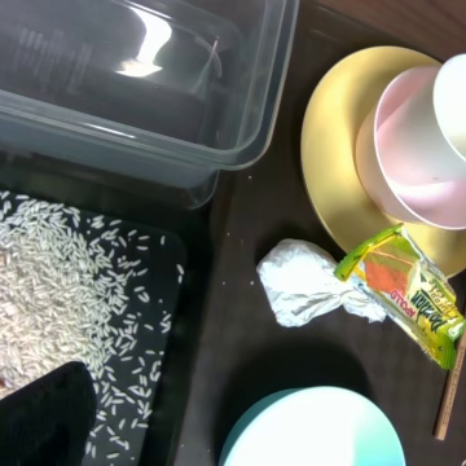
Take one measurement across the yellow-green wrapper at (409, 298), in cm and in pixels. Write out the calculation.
Actual size ≈ 4.9 cm
Edge pixels: (392, 319), (437, 267)
Size in the image = sqrt((437 - 392)^2 + (319 - 267)^2) = 69 px
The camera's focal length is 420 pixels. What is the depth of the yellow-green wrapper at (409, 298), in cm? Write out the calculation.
Depth = focal length * actual size / size in the image = 420 * 4.9 / 69 = 29.8 cm
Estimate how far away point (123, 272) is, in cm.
25.7
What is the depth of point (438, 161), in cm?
26.0
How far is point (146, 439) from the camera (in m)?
0.25
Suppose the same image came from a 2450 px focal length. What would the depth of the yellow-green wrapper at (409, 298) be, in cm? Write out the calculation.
Depth = focal length * actual size / size in the image = 2450 * 4.9 / 69 = 174.0 cm
